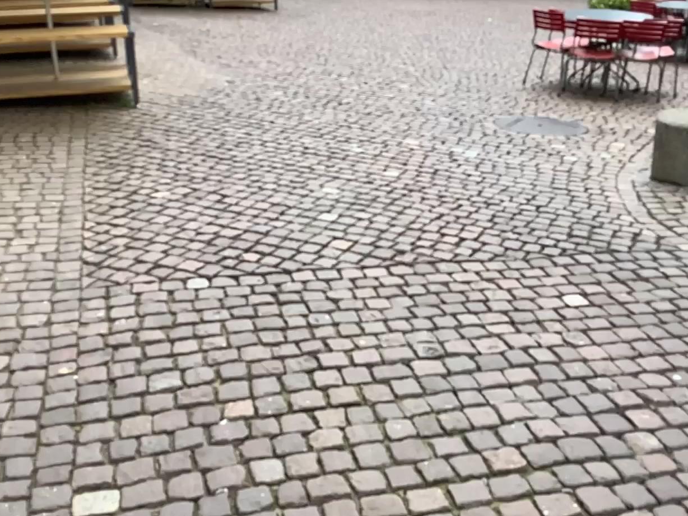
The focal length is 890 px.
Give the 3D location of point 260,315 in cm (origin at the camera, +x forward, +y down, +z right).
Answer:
(336, 22, -31)

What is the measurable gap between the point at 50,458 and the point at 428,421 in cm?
107

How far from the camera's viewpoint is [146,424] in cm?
266

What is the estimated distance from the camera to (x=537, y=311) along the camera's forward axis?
3.43 metres

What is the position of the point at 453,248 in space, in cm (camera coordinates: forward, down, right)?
(408, -4, 51)

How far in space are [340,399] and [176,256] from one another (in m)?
1.42

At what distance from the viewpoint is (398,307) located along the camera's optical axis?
11.3 ft

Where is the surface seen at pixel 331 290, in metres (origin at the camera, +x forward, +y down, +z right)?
(3.58, 0.13, -0.05)

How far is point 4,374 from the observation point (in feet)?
9.66

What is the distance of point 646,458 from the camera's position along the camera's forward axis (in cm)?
248

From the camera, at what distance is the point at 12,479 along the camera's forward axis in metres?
2.42

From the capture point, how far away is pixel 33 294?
11.6ft

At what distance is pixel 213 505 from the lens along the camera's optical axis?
231cm

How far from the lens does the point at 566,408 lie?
2.74 meters
